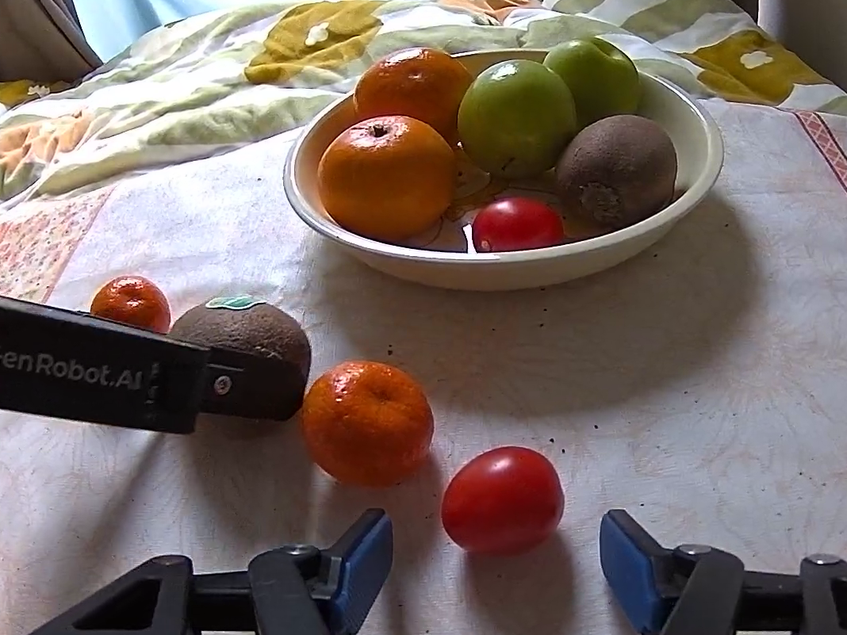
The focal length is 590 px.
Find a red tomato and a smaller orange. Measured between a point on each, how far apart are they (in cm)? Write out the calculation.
Red tomato: pixel (503, 504), depth ~ 15.1 cm
Smaller orange: pixel (366, 415), depth ~ 16.7 cm
Gap in the image plane ~ 4.5 cm
Depth gap = 16.7 - 15.1 = 1.6 cm
Straight-line distance = sqrt(gap in the image plane**2 + depth gap**2) = sqrt(4.5**2 + 1.6**2) = 4.8 cm
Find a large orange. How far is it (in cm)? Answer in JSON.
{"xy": [388, 175], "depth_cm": 22.1}
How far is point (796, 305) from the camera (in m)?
0.219
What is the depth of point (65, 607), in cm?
16.1
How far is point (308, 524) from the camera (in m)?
0.179
